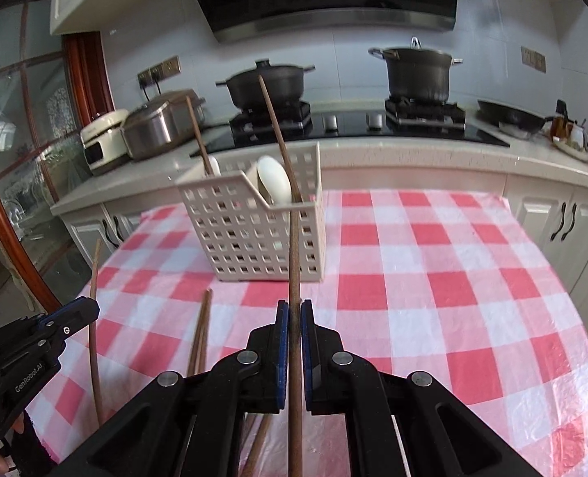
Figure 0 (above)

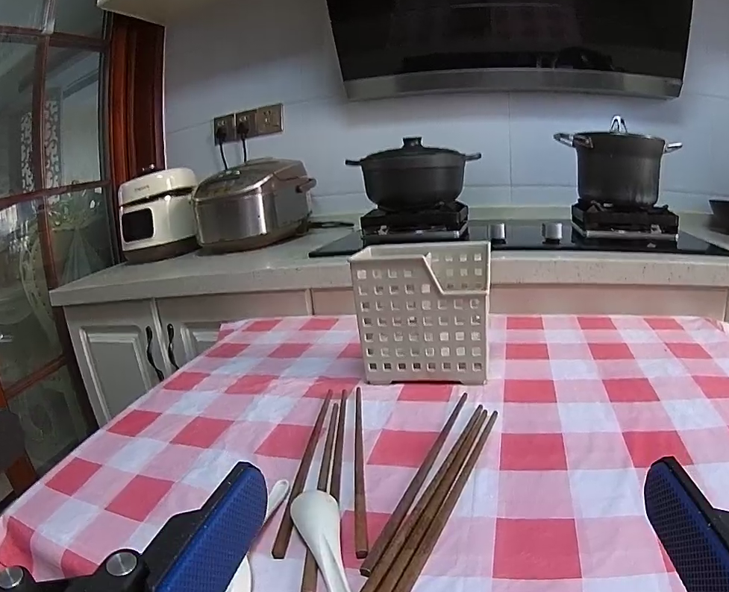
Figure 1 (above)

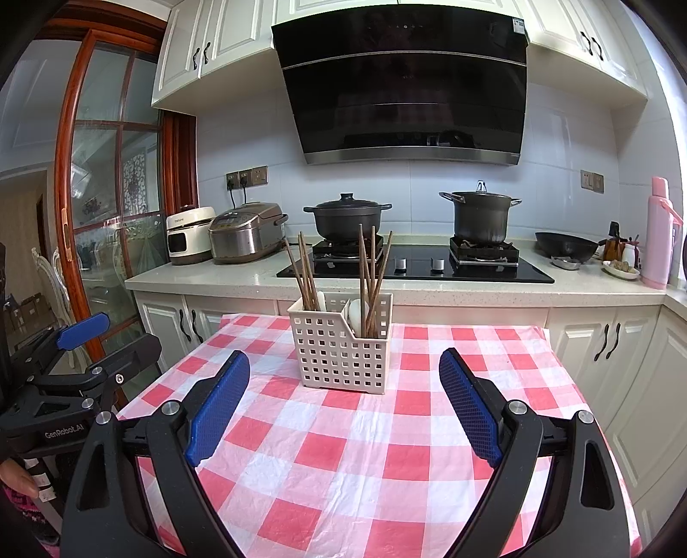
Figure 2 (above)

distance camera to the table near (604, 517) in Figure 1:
10.3 inches.
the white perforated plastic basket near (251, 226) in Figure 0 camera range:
10.4 inches.
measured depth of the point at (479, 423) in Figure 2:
3.0 inches.
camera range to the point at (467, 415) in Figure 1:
16.9 inches.
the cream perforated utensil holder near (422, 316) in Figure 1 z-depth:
19.1 inches.
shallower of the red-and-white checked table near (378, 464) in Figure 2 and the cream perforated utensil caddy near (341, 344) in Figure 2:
The red-and-white checked table.
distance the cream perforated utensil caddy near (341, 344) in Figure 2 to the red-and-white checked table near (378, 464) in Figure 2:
7.1 inches.
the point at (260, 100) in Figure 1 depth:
53.4 inches.
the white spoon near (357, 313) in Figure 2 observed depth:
16.5 inches.
